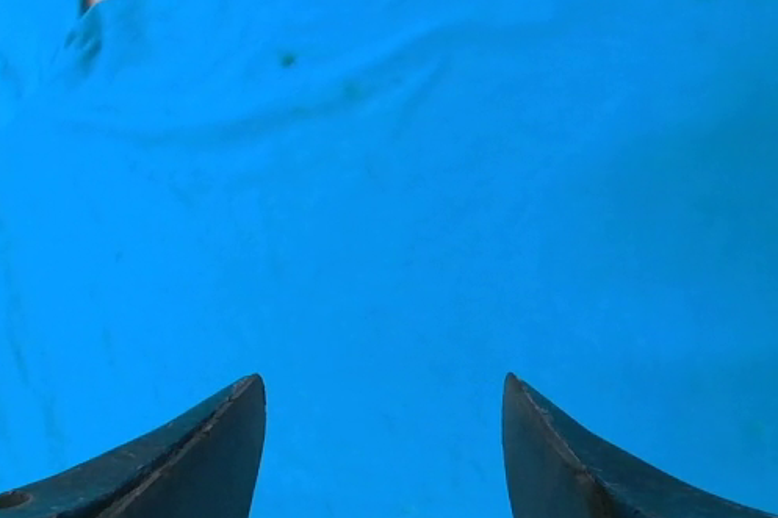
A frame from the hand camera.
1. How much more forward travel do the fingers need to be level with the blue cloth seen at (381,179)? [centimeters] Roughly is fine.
17 centimeters
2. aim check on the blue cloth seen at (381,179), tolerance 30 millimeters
no
